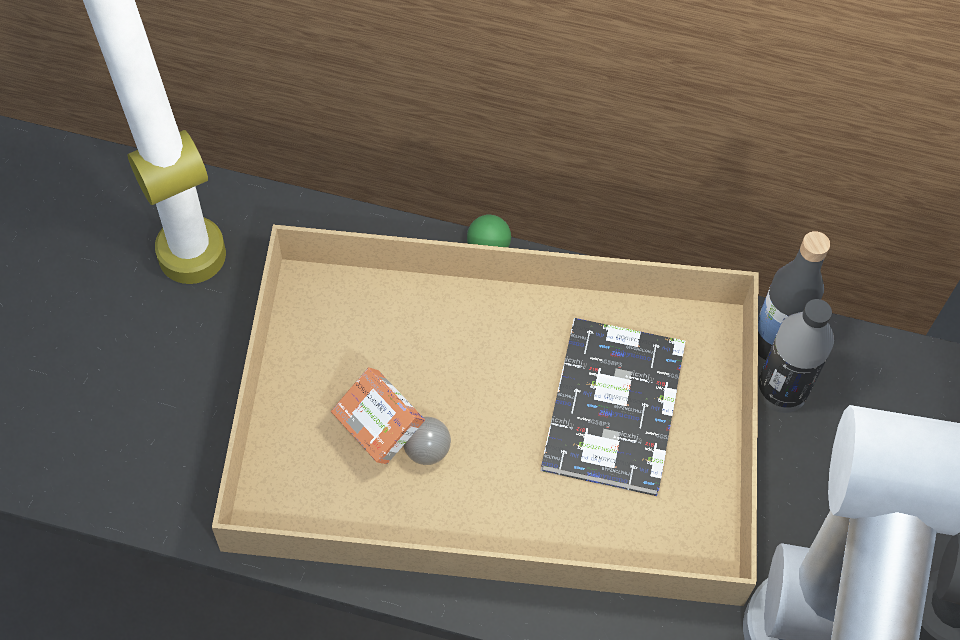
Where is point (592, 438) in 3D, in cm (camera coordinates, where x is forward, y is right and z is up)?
(172.9, 13.4, -14.1)

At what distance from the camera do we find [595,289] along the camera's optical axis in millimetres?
1846

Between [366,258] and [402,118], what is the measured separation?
1.855 feet

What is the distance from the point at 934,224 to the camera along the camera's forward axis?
2220 millimetres

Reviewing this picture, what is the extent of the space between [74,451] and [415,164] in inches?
35.95

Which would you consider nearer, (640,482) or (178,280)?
(640,482)

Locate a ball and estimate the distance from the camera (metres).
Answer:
[429, 442], 1.681 metres

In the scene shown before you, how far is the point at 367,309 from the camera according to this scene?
182.6cm

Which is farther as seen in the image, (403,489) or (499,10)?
(499,10)

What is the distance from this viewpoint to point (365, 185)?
254.2 centimetres

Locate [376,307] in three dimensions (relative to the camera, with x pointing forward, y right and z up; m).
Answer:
(1.828, -0.130, 0.016)

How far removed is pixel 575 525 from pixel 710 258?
882 mm

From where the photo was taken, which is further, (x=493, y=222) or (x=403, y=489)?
(x=493, y=222)

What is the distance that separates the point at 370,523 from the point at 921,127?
3.178ft

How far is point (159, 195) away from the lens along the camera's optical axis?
1668mm

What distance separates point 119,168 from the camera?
192.4 cm

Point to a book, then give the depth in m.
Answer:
(614, 407), 1.749 m

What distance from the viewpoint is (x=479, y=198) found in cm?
248.4

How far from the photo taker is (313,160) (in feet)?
8.26
